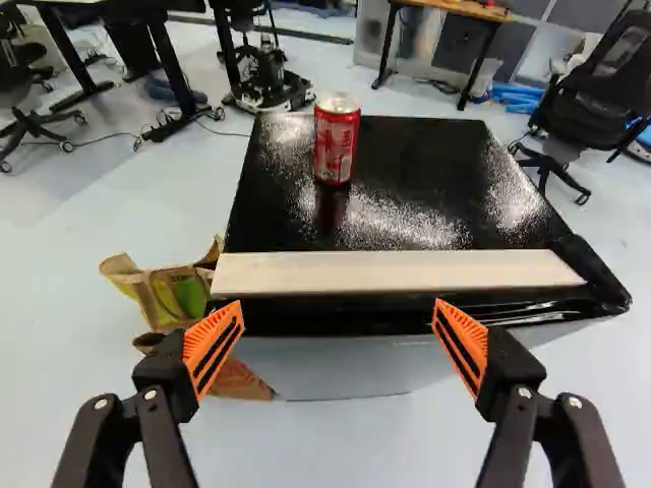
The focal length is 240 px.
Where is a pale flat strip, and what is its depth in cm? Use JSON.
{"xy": [397, 270], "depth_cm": 27.8}
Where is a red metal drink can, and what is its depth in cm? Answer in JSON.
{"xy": [335, 138], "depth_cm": 31.0}
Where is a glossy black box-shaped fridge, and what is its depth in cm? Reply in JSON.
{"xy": [437, 183], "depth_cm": 38.4}
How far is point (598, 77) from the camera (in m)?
1.19
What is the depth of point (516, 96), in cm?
241.3
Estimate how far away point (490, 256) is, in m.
0.30
